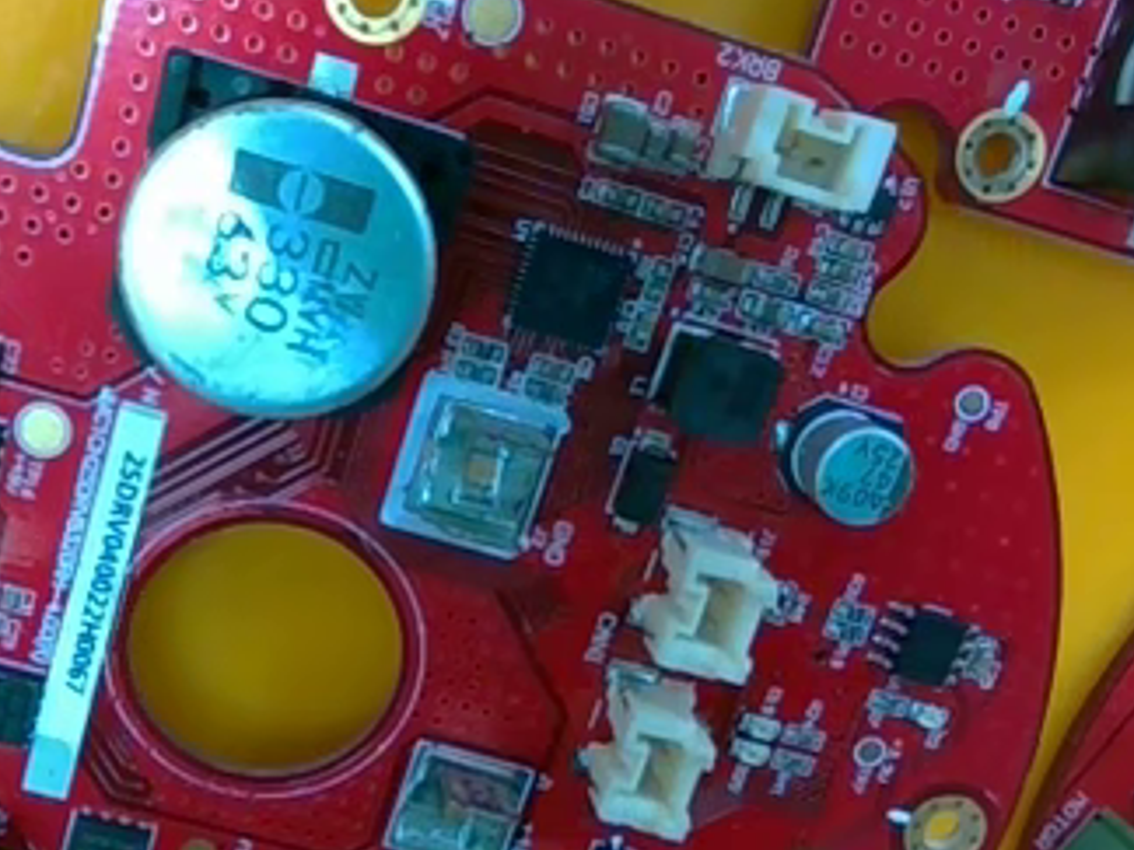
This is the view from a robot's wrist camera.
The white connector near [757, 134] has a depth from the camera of 7.8cm.
